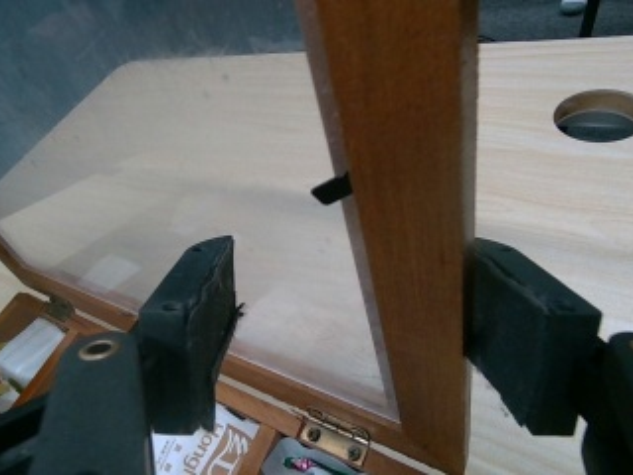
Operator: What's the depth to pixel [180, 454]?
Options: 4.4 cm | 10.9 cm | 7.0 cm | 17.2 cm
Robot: 17.2 cm
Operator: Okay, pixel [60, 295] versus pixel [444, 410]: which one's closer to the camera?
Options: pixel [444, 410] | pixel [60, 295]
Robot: pixel [444, 410]
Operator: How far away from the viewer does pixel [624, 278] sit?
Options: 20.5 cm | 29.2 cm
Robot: 20.5 cm
